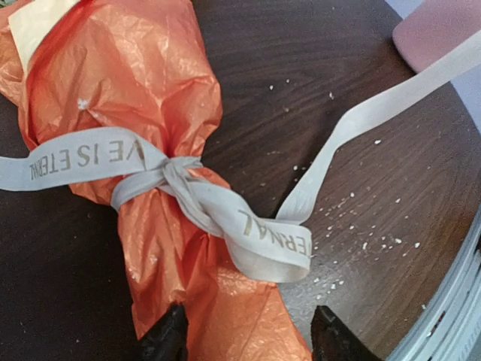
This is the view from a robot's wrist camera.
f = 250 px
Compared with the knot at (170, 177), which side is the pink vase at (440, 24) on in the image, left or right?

right

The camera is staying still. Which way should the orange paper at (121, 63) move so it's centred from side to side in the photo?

right

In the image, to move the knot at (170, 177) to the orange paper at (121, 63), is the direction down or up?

up

